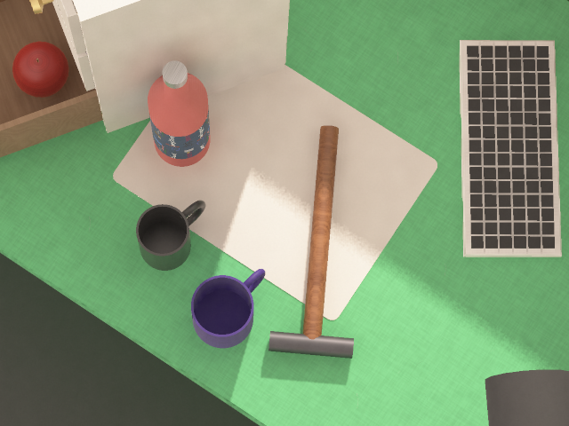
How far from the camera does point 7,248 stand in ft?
8.846

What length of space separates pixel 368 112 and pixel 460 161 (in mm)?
140

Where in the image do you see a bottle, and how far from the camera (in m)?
(179, 116), 2.526 m

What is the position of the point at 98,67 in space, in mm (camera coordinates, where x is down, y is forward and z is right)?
(-176, 2461, -226)

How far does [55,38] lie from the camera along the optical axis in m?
2.751

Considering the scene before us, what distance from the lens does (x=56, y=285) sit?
2686 mm

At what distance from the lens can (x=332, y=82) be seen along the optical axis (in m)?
2.759

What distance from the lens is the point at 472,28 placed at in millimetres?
2781

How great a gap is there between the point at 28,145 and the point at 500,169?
63.1 centimetres

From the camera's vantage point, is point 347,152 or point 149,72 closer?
point 149,72

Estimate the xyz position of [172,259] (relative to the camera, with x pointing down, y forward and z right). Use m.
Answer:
(0.061, 2.635, -0.145)

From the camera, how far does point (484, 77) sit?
2.747 metres

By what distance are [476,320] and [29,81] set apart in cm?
66.9

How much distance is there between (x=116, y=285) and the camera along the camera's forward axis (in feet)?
8.817

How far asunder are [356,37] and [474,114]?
194 mm

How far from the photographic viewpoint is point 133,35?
94.34 inches
